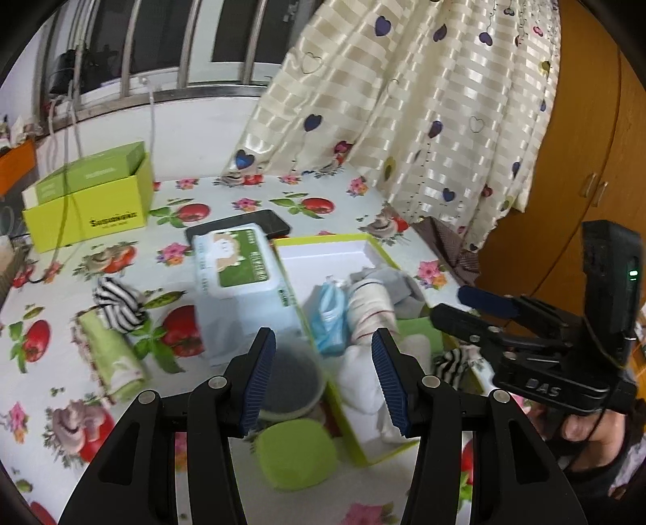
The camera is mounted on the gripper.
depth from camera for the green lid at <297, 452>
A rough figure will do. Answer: 12 cm
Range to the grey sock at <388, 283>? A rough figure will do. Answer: 28 cm
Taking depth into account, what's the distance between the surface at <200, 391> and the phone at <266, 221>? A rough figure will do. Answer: 36 cm
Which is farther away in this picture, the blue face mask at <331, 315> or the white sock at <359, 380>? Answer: the blue face mask
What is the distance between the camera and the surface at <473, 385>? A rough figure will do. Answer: 22 cm
